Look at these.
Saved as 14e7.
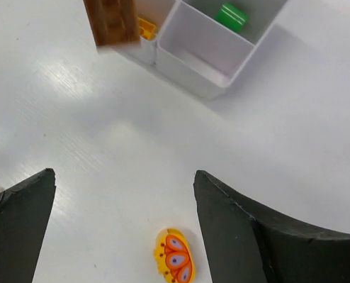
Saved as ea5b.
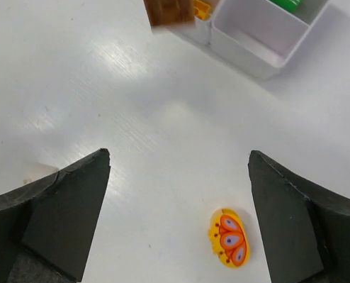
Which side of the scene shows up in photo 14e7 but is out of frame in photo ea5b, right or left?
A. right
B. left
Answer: A.
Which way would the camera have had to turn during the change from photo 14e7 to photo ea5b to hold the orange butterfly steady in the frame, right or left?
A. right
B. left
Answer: A.
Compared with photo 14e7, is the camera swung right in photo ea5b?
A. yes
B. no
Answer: B.
